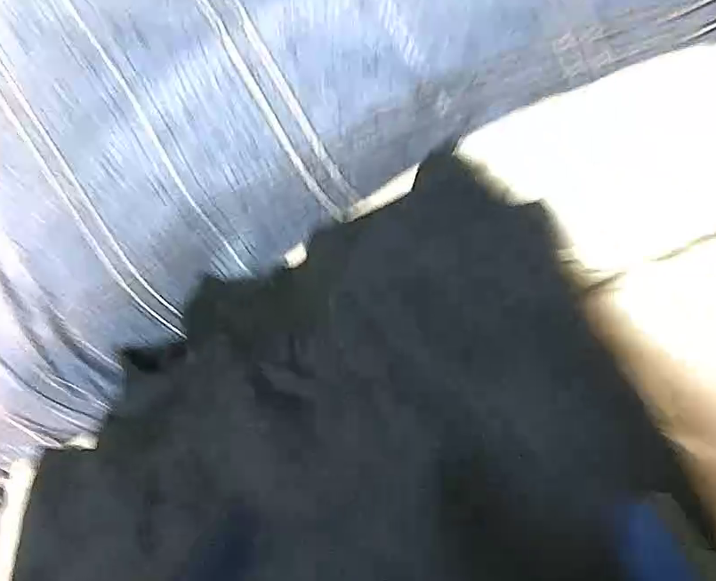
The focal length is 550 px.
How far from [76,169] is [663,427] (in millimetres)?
381

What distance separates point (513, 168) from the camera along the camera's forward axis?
270 mm

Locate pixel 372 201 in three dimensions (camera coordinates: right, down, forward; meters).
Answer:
(0.008, -0.054, 0.325)

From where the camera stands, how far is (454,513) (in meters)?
0.183

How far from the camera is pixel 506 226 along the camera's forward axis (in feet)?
0.780

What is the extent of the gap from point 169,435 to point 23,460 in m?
0.332

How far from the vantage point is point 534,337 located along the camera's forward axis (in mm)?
201

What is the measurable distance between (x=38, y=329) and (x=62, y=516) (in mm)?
156

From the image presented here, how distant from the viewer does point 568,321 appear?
199 mm

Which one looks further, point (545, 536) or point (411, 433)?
point (411, 433)

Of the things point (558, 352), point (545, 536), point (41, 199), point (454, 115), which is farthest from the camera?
point (41, 199)

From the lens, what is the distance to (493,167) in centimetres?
27.8

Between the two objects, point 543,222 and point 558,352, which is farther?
point 543,222

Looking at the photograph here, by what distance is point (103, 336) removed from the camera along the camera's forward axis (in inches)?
16.17

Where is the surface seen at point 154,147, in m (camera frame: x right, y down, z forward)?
(-0.134, -0.095, 0.331)

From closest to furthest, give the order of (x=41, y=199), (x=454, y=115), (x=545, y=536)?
1. (x=545, y=536)
2. (x=454, y=115)
3. (x=41, y=199)

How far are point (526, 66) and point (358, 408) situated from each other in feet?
0.657

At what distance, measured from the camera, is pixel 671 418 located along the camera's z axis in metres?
0.170

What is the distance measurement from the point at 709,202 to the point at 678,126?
51 mm

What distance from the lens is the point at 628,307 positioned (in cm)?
20.4

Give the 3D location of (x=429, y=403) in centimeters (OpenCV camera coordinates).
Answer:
(2.8, 4.5, 21.3)

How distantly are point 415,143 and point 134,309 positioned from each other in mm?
242
